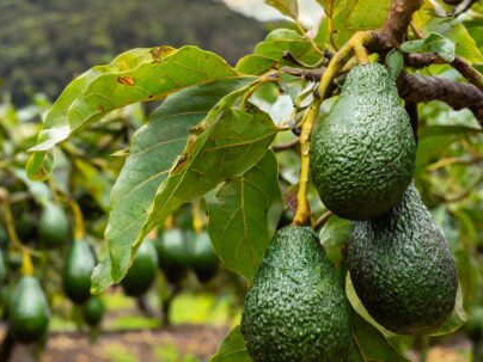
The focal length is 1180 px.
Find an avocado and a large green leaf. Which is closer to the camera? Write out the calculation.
Avocado: pixel (364, 147), depth: about 82.2 cm
Large green leaf: pixel (152, 169), depth: about 92.6 cm
Depths: 82.2 < 92.6
Closer: avocado
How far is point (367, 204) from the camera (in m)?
0.821
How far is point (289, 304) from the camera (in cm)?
81.7
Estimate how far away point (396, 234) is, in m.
0.859
